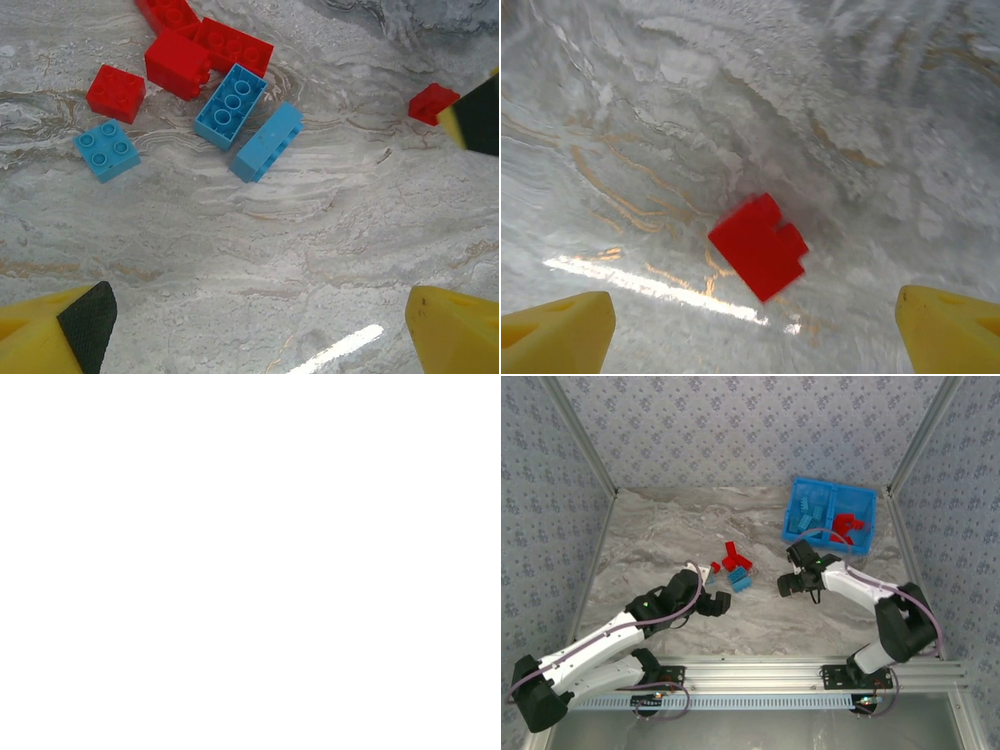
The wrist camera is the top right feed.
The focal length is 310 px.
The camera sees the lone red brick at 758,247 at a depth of 10.6 cm.
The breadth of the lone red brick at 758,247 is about 3.2 cm.
